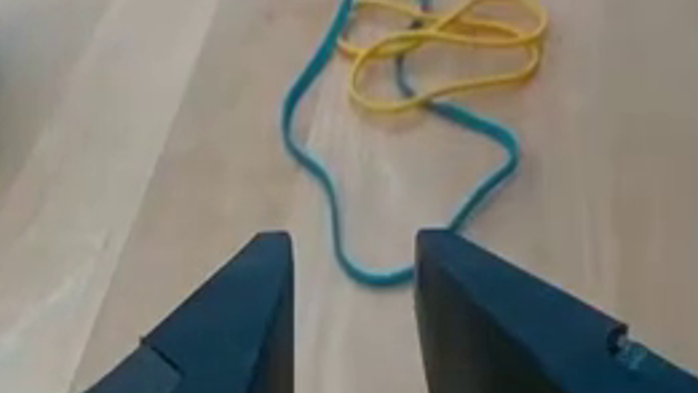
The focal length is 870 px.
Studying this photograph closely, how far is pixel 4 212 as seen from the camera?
0.889ft

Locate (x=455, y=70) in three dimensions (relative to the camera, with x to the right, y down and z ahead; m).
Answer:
(0.036, -0.043, 0.300)

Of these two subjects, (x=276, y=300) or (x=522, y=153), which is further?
(x=522, y=153)

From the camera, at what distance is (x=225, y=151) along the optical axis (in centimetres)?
28.2

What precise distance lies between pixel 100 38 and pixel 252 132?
0.085 m

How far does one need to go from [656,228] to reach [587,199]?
20 mm

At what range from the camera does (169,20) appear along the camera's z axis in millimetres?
329

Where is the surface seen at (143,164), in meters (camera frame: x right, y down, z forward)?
(-0.068, -0.011, 0.281)

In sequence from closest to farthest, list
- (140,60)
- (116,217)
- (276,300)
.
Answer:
(276,300), (116,217), (140,60)

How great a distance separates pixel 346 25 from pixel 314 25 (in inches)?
0.48

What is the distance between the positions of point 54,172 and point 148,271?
0.186ft

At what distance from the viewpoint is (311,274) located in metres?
0.249

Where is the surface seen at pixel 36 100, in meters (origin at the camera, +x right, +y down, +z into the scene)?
(-0.114, -0.035, 0.305)

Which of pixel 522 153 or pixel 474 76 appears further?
pixel 474 76

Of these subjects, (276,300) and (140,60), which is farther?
(140,60)

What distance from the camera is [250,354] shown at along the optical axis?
7.3cm

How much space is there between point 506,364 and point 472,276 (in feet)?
0.052

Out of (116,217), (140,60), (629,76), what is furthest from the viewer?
(140,60)

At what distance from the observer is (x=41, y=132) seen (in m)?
0.293

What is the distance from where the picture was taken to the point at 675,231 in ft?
0.826

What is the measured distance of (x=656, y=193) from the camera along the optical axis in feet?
0.855

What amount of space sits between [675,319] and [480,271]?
6.18 inches

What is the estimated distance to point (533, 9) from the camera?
0.318 metres
